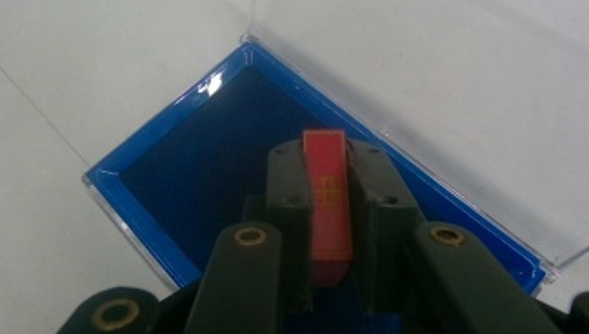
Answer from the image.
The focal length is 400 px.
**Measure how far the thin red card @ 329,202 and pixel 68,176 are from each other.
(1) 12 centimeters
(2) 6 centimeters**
1

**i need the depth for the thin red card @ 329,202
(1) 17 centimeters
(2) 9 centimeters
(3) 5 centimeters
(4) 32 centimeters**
2

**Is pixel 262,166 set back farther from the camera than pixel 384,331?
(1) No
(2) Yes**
2

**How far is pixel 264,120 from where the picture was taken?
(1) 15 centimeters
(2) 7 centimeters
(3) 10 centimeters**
1

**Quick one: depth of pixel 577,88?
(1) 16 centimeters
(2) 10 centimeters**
1

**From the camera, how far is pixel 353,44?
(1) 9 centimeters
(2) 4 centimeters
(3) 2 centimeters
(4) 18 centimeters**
4

